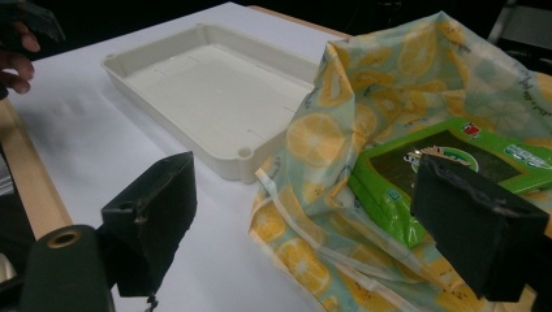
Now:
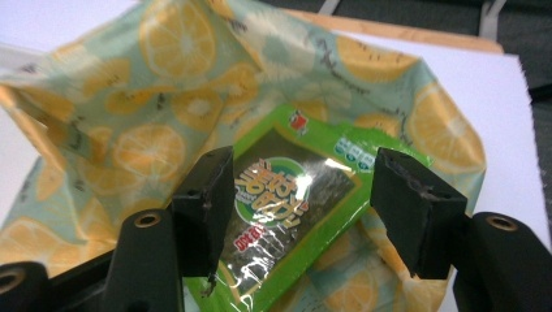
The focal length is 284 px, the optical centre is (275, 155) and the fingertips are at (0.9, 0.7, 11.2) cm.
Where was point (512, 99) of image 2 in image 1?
out of view
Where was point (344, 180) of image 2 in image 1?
[511, 169]
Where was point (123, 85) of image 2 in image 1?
[377, 65]
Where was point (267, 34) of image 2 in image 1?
[484, 57]
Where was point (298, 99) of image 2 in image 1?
[476, 114]
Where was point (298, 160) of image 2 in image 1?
[469, 152]
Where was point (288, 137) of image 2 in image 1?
[460, 137]
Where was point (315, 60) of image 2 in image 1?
[515, 81]
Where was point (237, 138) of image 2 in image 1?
[412, 131]
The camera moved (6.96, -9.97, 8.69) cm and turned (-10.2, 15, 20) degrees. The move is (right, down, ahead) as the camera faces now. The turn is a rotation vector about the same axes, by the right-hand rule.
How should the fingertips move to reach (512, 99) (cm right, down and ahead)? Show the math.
In image 1: out of view, so can't triangulate
Estimated depth ~ 25.5 cm
Right of the camera ~ 21.5 cm
Down from the camera ~ -5.1 cm
From the fingertips = (right, down, depth) - fingertips = (21.5, -5.1, 25.5) - (0.9, 0.7, 11.2) = (20.6, -5.8, 14.3) cm
Is that point where the fingertips would close? no
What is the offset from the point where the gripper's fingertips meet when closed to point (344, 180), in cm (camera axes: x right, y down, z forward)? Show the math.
In image 1: (511, 169)
Lens distortion: small
Corrected for the turn = (511, 169) rotated by (10.2, -15, -20) degrees = (395, 61)
Disparity in y = 61 - 180 = -119 px
Pixels from centre = 61 - 155 = -94 px
Depth = (focal length * move down - pixels from centre * move ahead) / disparity = (284 * (-9.97) - (-94) * 8.69) / (-119) = (-2831.48 - (-816.86)) / (-119) = -2014.62 / (-119) = 16.9 cm
Right of the camera = (x - centre x) * depth / focal length = (344 - 275) * 16.9 / 284 = 4.1 cm
Down from the camera = (y - centre y) * depth / focal length = (180 - 155) * 16.9 / 284 = 1.5 cm
From the fingertips = (right, down, depth) - fingertips = (4.1, 1.5, 16.9) - (0.9, 0.7, 11.2) = (3.2, 0.8, 5.7) cm
Is that point where the fingertips would close? no
